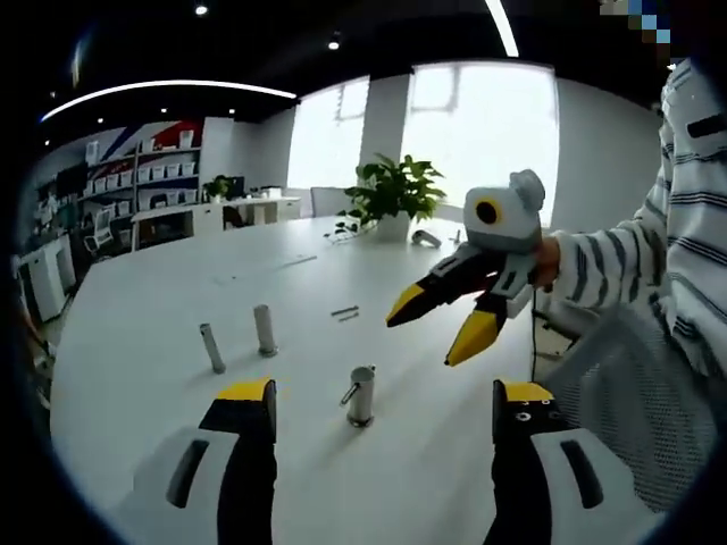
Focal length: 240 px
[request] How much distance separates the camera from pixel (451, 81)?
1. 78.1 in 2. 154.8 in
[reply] 1.
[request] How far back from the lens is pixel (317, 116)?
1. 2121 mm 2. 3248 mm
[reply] 2.
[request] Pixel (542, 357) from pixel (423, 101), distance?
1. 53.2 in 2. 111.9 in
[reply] 2.
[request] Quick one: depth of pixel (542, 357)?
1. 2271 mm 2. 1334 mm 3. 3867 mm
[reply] 2.
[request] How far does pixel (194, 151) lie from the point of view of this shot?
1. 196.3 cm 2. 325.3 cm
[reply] 2.
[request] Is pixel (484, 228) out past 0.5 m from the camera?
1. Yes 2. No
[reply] 2.
